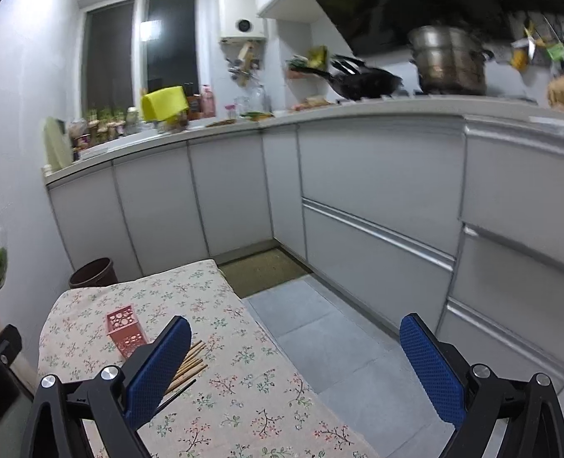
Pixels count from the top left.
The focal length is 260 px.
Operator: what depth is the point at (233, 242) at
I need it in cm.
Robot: 146.5 centimeters
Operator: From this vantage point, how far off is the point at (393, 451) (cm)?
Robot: 42.4 centimeters
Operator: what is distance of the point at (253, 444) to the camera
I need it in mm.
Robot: 275 millimeters
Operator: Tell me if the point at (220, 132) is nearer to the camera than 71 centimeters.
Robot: no
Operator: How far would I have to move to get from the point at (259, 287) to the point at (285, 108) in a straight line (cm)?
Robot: 116.4 centimeters
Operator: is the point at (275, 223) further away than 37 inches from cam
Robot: yes
